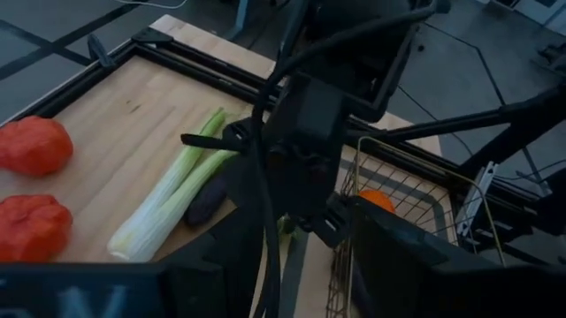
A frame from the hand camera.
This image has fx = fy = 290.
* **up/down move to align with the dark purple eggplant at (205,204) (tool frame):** down 0.135 m
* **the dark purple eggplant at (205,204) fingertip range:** 0.312 m
